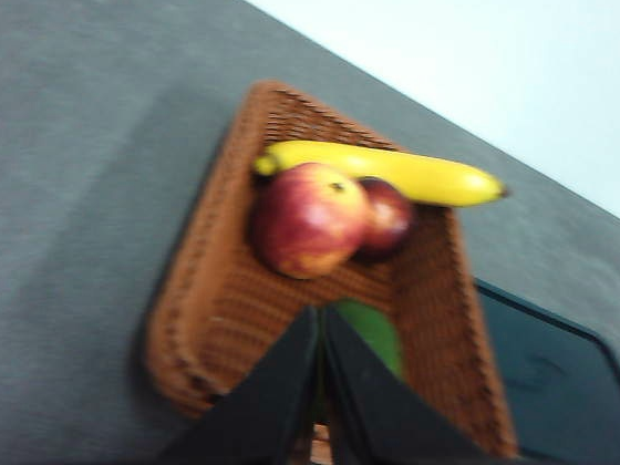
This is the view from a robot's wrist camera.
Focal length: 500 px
(1) Is the brown wicker basket near 221,309 positioned to the left or right of the gripper in this frame? Reply in plain English.
Solution: Left, judging by the image.
(2) sideways offset the banana near 429,179 vs gripper
Reply in plain English.
Solution: About 0.083 m right.
(3) From where this photo was taken, how far away is the brown wicker basket near 221,309? Reply in plain English.
Solution: Roughly 0.289 m from the viewpoint.
